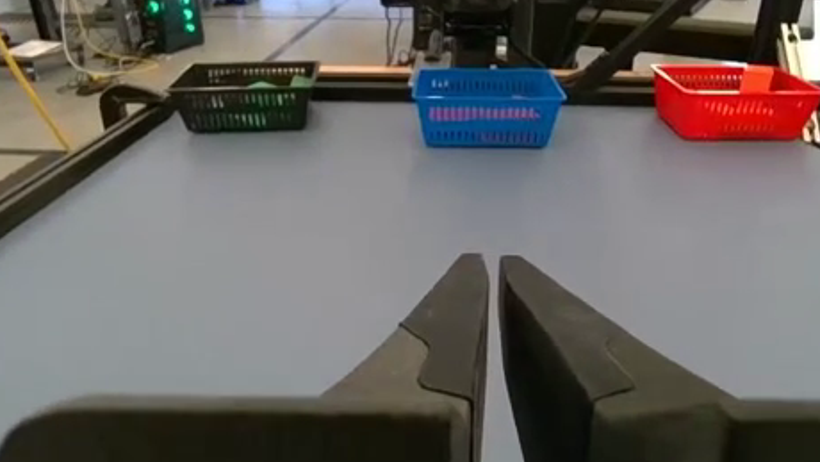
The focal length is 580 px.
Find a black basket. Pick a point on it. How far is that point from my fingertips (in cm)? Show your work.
Where the fingertips would meet: pixel (491, 288), depth ≈ 11.0 cm
Black basket: pixel (241, 99), depth ≈ 61.6 cm
Ahead = object depth - fingertip depth = 61.6 - 11.0 = 50.6 cm
Right of the fingertips ≈ -22.0 cm
Down from the fingertips ≈ -11.4 cm
Distance = √(ahead² + right² + down²) = √(50.6² + (-22.0)² + (-11.4)²) = 56.3 cm
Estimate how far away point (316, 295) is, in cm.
37.3
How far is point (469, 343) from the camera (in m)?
0.071
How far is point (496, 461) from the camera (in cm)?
25.1
